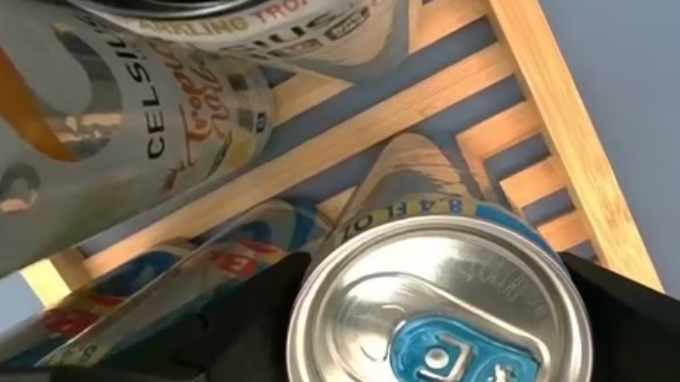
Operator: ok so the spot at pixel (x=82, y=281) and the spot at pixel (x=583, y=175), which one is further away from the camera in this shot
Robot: The spot at pixel (x=82, y=281)
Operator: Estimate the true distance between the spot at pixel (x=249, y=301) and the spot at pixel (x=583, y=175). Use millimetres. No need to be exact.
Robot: About 132 mm
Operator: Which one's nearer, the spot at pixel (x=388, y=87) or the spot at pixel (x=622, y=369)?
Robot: The spot at pixel (x=622, y=369)
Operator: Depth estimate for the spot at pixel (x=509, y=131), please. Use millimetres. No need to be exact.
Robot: About 182 mm
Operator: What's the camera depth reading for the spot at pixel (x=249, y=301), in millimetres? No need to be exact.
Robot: About 81 mm
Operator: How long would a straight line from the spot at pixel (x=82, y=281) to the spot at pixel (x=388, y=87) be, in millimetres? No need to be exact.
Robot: About 166 mm
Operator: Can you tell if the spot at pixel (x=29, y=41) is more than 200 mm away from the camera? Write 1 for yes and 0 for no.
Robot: 0
